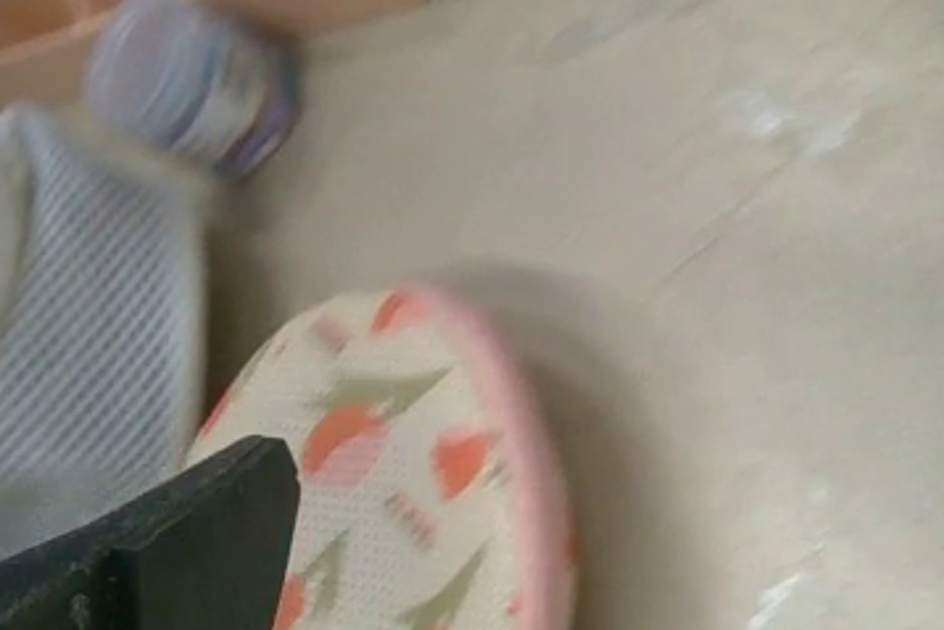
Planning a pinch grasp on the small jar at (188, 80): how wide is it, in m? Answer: 0.052 metres
